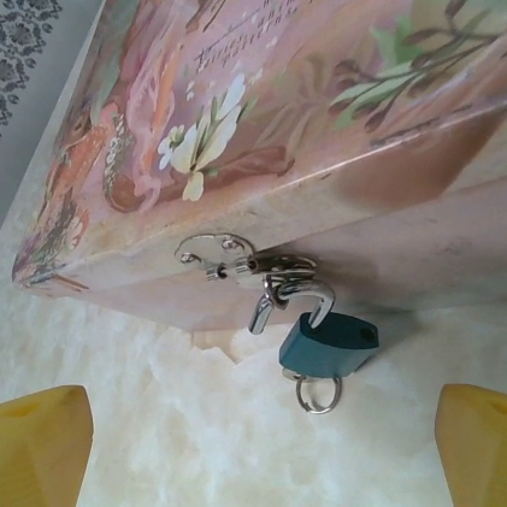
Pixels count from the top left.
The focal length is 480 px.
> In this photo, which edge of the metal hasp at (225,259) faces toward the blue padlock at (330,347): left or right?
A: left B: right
B: right
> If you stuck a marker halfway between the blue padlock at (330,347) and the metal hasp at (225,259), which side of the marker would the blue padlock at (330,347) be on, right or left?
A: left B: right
B: right
